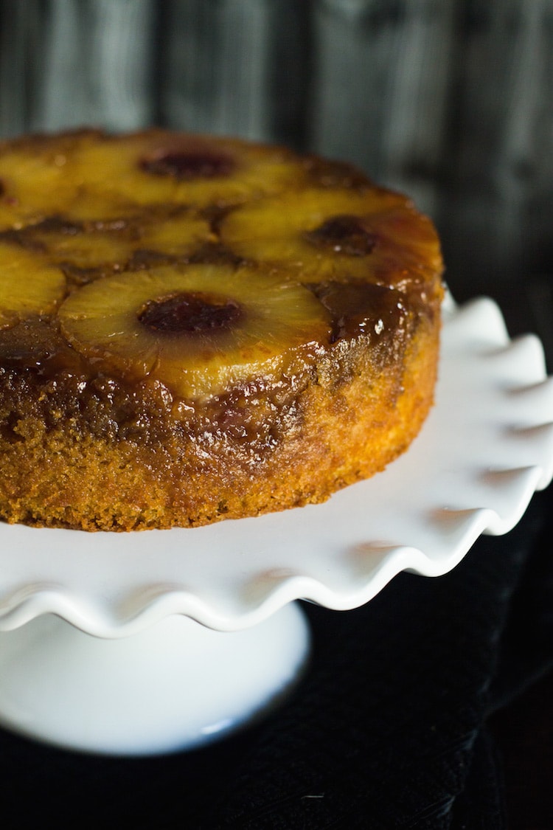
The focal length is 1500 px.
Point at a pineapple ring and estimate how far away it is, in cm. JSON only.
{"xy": [203, 346], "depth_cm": 43.8}
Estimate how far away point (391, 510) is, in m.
0.458
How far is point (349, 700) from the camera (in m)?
0.498
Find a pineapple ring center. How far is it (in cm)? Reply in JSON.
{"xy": [190, 313], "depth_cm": 44.9}
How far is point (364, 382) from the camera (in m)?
0.469
